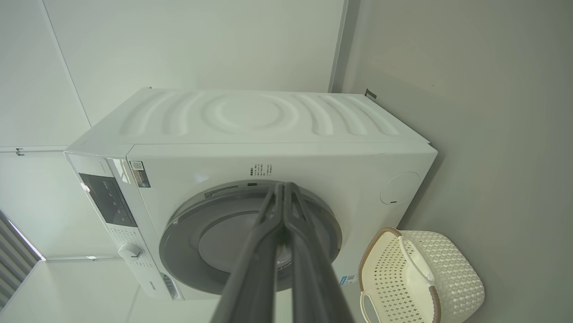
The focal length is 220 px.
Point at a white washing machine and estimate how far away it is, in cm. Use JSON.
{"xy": [180, 162], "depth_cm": 42.6}
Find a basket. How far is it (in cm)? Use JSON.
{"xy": [410, 290], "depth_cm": 63.9}
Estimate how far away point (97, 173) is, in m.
0.419
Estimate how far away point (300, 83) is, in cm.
99.5
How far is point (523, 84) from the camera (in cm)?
36.9
